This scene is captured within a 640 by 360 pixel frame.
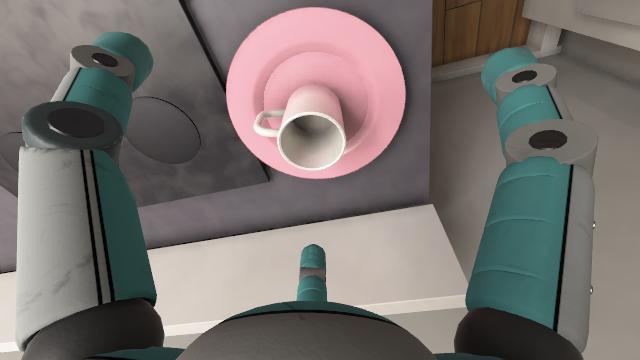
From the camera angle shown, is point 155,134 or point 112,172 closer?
point 112,172

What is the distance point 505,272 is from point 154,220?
66.0 cm

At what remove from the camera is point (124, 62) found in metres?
0.108

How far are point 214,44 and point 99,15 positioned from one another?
13.1 cm

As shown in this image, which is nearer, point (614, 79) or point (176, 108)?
point (176, 108)

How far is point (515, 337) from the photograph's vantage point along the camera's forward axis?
0.171 ft

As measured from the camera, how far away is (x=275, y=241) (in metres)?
0.534

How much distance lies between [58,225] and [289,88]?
0.352m

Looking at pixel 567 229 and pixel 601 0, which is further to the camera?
pixel 601 0

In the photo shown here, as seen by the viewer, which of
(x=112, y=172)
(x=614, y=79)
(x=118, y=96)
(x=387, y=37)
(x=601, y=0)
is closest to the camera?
(x=112, y=172)

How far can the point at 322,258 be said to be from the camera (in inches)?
8.60

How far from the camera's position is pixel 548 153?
7.6 centimetres

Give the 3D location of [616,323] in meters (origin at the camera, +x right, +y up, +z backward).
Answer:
(0.460, -0.223, -0.408)

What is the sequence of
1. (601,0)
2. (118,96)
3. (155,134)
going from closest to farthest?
(118,96) < (155,134) < (601,0)

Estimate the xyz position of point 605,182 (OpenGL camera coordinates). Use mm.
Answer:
(645, -6, -593)

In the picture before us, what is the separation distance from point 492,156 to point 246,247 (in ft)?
2.297

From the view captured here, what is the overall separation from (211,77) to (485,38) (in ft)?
4.149

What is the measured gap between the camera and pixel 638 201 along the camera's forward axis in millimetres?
542

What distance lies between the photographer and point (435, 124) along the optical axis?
928 mm

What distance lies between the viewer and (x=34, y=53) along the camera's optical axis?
34.5 cm

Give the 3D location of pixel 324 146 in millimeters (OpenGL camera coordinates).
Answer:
(7, 49, -387)

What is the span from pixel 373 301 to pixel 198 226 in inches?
16.12

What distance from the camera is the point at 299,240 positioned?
52.0cm
